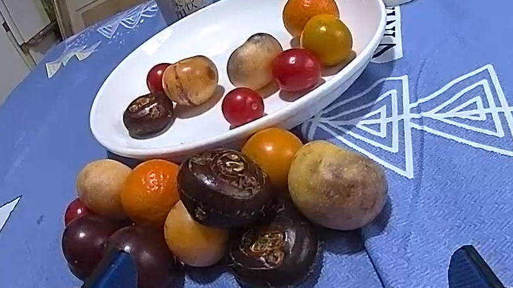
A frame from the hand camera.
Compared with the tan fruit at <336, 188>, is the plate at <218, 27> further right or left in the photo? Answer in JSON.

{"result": "left"}

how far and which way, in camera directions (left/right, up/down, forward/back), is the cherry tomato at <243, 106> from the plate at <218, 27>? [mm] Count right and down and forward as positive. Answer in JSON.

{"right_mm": 48, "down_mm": 97, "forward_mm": -154}

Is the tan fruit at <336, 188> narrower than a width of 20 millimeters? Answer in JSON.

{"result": false}

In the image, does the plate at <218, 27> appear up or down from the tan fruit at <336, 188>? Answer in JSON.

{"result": "up"}

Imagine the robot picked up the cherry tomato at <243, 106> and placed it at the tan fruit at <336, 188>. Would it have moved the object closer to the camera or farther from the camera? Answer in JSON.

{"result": "closer"}

